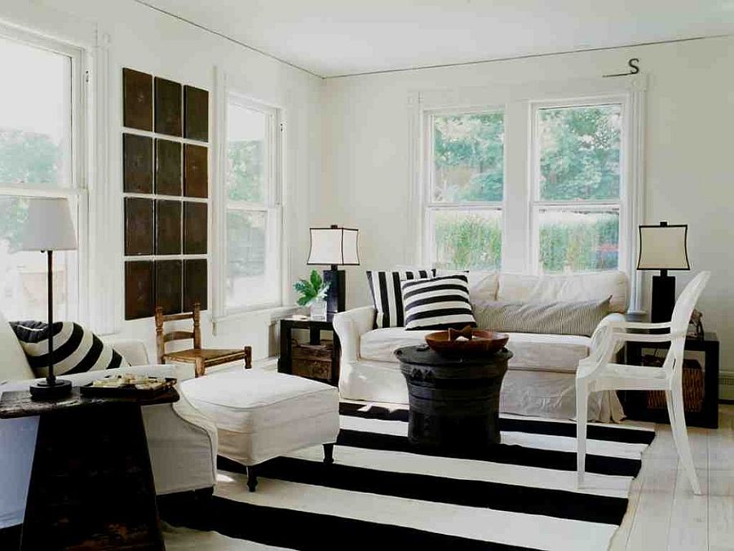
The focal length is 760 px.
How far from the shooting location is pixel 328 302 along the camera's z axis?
18.6 ft

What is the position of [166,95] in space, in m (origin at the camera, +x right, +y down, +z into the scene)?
(-1.22, -1.10, 4.64)

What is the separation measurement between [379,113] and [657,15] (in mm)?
2287

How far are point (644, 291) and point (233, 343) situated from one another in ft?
9.60

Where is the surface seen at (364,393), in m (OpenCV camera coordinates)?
(-0.01, 0.79, 5.09)

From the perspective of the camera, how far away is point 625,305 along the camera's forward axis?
5.07m

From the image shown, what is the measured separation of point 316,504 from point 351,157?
3.75 metres

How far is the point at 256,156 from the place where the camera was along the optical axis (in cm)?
571

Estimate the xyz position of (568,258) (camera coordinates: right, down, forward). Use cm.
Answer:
(149, -13, 566)

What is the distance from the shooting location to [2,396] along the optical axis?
8.24 ft

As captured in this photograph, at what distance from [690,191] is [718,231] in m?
0.33

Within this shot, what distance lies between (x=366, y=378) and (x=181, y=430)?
2366 millimetres

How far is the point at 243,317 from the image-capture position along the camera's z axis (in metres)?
5.43

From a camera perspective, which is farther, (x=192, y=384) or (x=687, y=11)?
(x=687, y=11)

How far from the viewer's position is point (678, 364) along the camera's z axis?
3373mm

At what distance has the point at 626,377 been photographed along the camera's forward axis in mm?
3396

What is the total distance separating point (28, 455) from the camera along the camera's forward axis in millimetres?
2529

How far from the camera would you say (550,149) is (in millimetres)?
5695

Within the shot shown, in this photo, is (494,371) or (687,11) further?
(687,11)

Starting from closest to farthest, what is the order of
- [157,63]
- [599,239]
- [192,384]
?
[192,384], [157,63], [599,239]

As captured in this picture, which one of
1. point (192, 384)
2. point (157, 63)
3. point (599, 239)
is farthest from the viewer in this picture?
point (599, 239)

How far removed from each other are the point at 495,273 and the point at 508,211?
538mm

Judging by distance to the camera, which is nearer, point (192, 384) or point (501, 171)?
point (192, 384)
